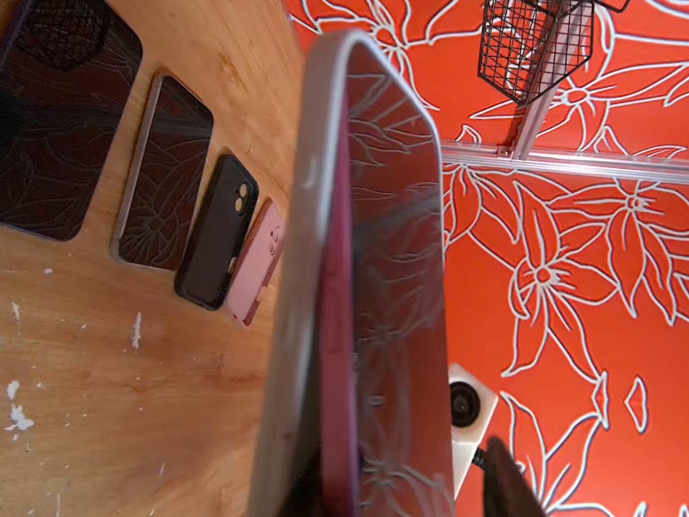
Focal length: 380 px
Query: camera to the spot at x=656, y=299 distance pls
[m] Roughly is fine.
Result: ~0.64 m
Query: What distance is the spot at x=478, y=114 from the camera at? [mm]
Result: ~689 mm
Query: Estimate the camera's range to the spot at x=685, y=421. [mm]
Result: ~586 mm
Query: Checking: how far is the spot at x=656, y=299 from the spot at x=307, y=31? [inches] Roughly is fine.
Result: ~30 in
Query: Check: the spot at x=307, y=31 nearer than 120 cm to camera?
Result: yes
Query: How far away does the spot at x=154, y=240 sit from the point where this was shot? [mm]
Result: ~342 mm
